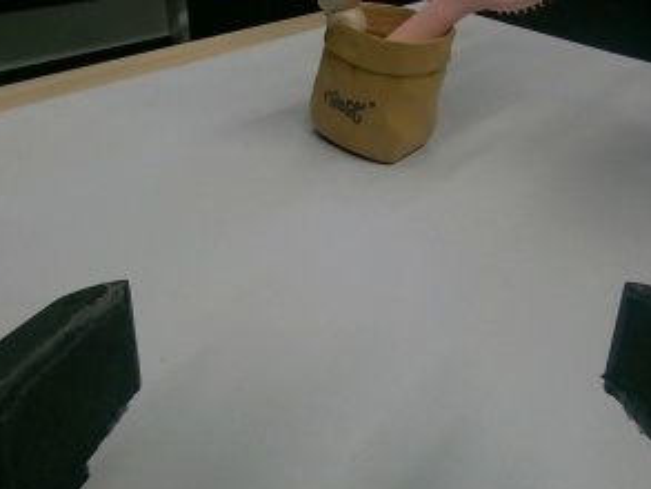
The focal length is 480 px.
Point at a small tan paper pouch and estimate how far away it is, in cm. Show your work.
Position in the image: (378, 76)
Opposite edges: (319, 69), (439, 95)
Size in pixels = √((439 - 319)² + (95 - 69)²) = 123 px
True size ≈ 7.7 cm
Depth = focal length × true size / size in pixels = 480 × 7.7 / 123 = 30.0 cm
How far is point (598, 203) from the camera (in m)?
0.30
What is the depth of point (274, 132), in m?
0.34
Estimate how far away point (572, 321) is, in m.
0.23
